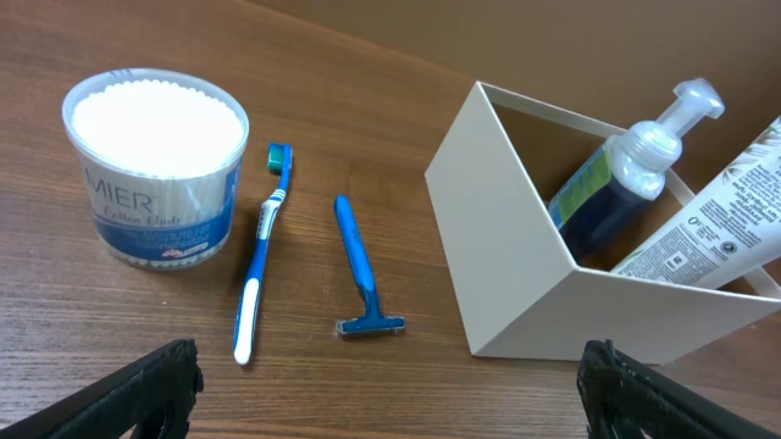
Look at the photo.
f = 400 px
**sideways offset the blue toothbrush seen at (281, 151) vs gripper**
That's 91 mm left.

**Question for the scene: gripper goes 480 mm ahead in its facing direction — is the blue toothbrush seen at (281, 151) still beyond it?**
No

